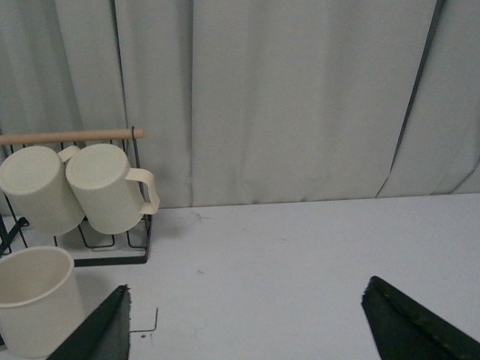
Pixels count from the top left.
Input: If the gripper moves 40 cm in the direction it points, is it still short of the cup located at x=29, y=289, or not?
A) Yes B) No
Output: B)
Input: Sideways distance, fingertips to the cup located at x=29, y=289?
A) 21.6 cm right B) 21.6 cm left
Output: B)
